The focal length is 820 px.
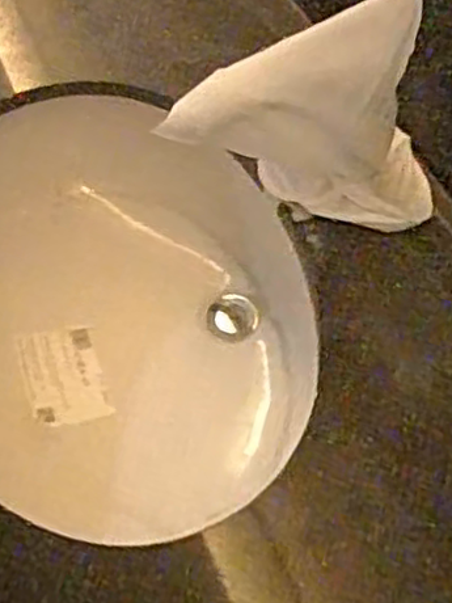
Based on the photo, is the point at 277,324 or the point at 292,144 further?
the point at 277,324

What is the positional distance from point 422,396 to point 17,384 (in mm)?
377

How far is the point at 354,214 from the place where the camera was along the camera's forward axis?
0.685m

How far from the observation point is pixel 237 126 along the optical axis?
1.828ft

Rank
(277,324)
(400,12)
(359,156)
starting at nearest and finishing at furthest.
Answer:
(400,12) < (359,156) < (277,324)

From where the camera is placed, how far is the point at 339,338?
2.189 feet

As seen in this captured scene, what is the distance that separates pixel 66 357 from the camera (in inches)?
32.29

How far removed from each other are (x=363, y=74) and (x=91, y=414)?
0.411 m

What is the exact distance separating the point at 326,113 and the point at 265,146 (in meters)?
0.050

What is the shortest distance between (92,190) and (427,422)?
0.406 m

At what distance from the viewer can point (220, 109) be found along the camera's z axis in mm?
552

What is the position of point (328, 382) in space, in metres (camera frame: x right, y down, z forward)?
(0.077, 0.059, 0.655)

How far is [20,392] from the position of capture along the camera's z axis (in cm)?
78.6

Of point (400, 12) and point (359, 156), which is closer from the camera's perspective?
point (400, 12)

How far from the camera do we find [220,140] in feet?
1.894

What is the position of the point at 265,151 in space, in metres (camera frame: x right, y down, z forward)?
(0.028, -0.110, 0.591)

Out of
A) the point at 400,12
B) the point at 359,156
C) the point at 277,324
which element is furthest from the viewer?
the point at 277,324

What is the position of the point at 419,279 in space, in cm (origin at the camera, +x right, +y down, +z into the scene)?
(15.3, -2.0, 67.2)

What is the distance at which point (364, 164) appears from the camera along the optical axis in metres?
0.655

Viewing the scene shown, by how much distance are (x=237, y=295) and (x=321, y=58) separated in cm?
35.8

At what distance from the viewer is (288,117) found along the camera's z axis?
0.563 meters

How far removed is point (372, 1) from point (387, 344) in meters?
0.261

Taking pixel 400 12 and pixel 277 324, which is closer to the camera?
pixel 400 12
